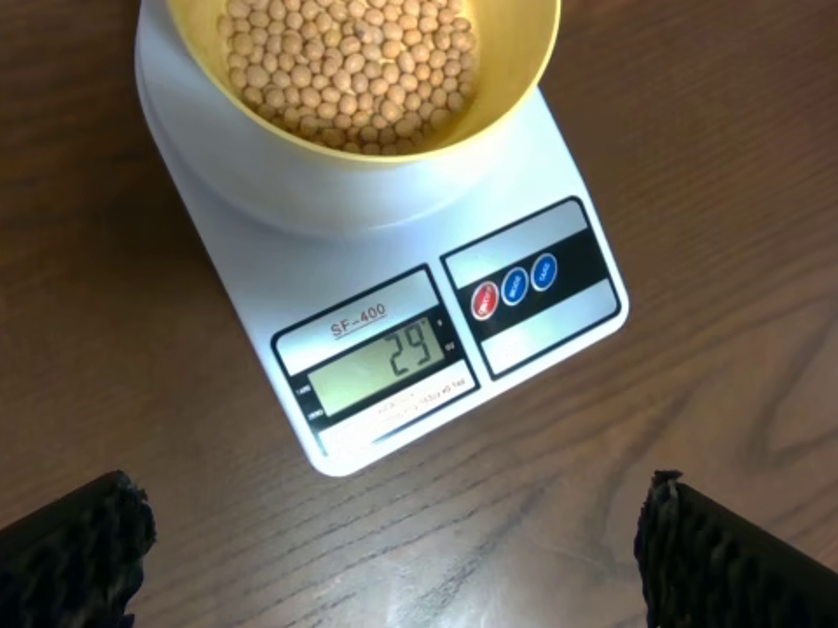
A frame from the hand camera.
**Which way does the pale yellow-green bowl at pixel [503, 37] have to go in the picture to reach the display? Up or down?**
down

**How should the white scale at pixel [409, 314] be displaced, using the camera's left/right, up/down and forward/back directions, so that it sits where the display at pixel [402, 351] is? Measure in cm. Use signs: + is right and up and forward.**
-0.3, -1.4, 0.0

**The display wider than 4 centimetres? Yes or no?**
No

